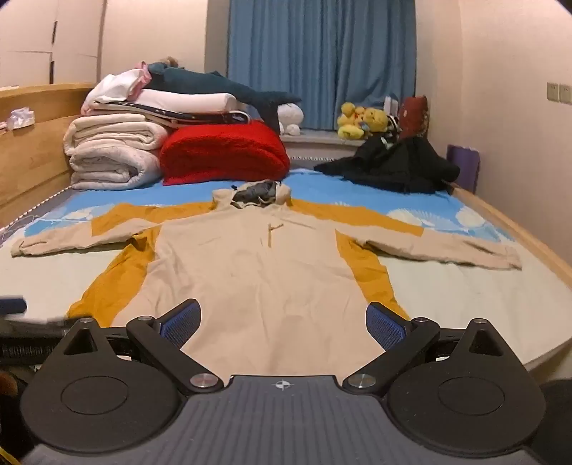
> Estimate how far pixel (149, 60) lies from pixel (342, 63) in the physical scene.
1.52 m
> Which sits further from the lens, pixel (149, 60) or pixel (171, 226)?
Pixel (149, 60)
> Can you measure pixel (293, 358) to pixel (271, 29)?
2.38 m
> Could you work out the distance between pixel (319, 78) and pixel (102, 45)?
1.75 m
> Next: pixel (102, 45) or pixel (319, 78), which is closer to the camera?
Pixel (102, 45)
> So how far away from us is pixel (271, 29) in this picture?
1.73 m
